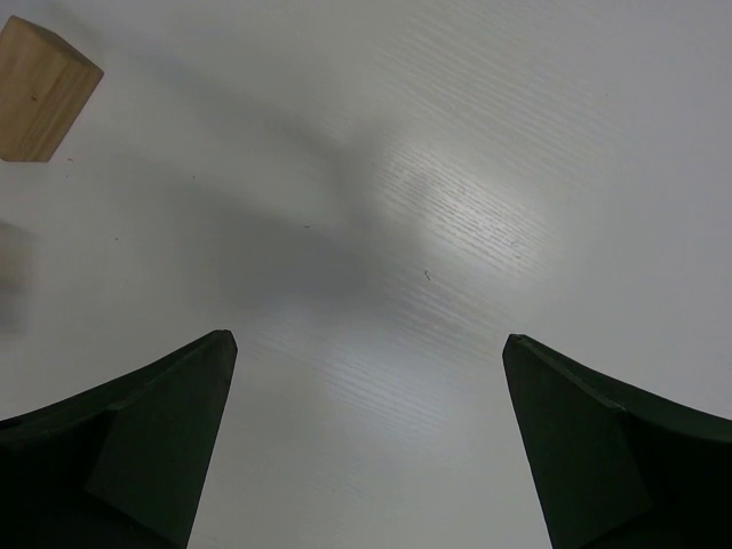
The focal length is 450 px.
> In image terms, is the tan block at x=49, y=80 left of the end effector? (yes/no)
Yes.
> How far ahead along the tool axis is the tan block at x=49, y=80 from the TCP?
0.125 m.
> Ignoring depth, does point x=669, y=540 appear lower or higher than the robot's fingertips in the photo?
Lower.
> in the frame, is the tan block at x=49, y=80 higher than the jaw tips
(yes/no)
Yes.
